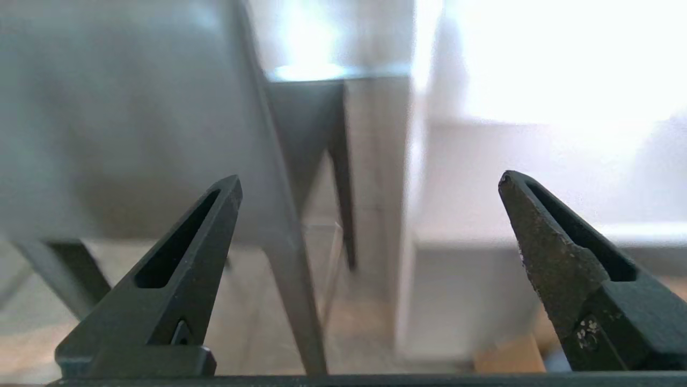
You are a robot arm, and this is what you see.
Point 580,187 lies at roughly 20.0 inches from the camera.
The stool leg at pixel 292,279 appears at a camera distance of 16.3 inches.
When point 282,219 and point 625,24 are compared by camera distance, the farther is point 625,24.
